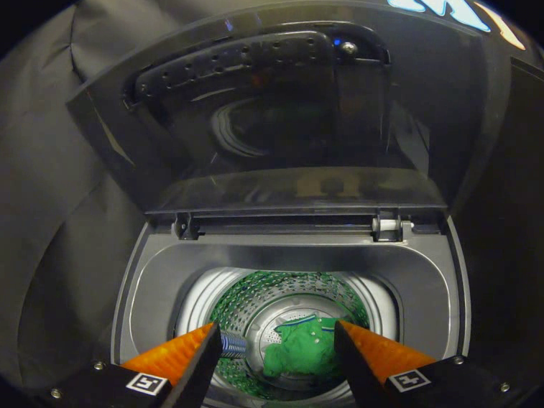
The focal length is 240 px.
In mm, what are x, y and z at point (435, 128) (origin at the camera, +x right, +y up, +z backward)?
(117, 68, -133)

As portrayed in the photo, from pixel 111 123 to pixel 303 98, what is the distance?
0.164 meters

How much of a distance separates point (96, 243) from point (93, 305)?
0.230 metres

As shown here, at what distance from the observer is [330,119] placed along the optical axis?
0.148 metres

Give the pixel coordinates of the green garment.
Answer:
(303, 354)

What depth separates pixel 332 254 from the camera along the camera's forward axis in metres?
0.232

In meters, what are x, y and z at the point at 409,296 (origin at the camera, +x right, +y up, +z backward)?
(0.155, -0.114, -0.211)

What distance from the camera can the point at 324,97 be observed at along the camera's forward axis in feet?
0.440

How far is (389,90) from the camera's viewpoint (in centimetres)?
12.2

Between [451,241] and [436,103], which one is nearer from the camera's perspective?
[436,103]

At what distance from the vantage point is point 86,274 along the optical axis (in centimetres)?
48.8

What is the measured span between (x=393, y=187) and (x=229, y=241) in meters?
0.176

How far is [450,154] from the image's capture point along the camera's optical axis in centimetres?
14.5

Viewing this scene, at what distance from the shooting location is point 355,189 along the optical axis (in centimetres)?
19.9

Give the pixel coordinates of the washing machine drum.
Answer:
[246,303]

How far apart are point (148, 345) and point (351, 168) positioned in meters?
0.298

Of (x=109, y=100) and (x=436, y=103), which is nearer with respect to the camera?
(x=436, y=103)

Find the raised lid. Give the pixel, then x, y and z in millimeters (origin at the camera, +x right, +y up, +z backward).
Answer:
(274,121), at (2, 66, -155)

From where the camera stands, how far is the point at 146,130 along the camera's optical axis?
0.553 feet

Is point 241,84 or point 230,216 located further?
point 230,216
